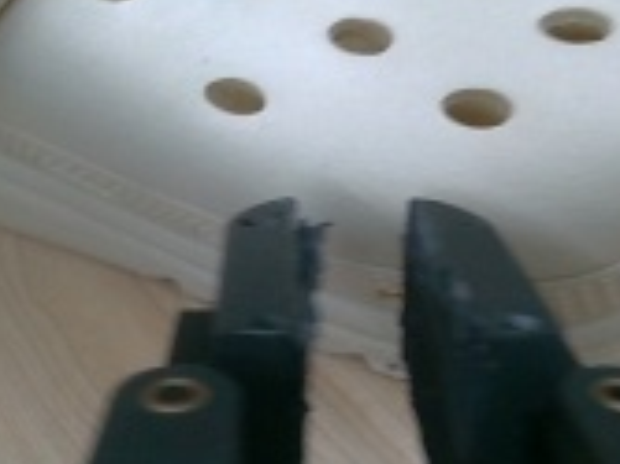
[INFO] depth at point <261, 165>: 10.7 centimeters
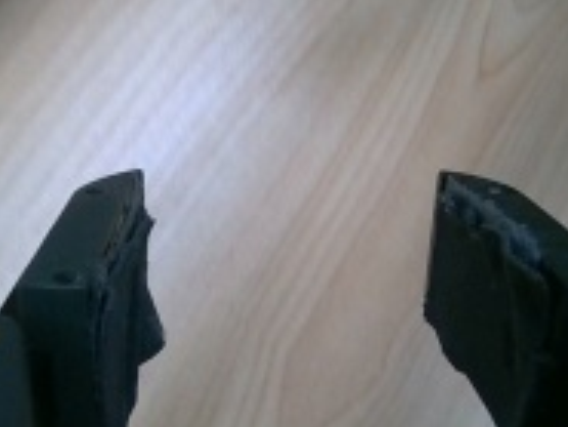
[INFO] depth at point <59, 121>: 17.8 centimeters
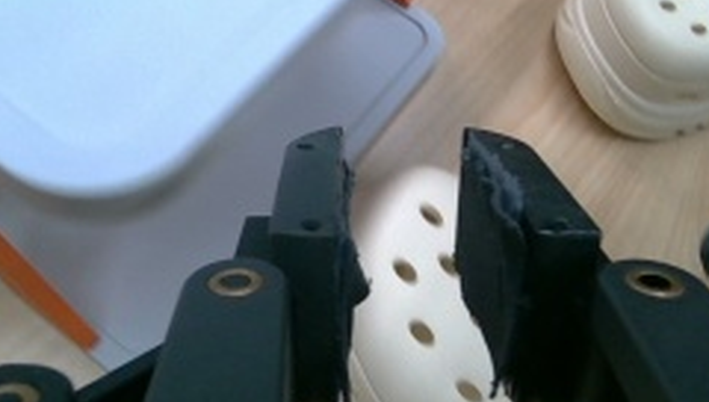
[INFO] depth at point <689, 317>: 7.0 centimeters
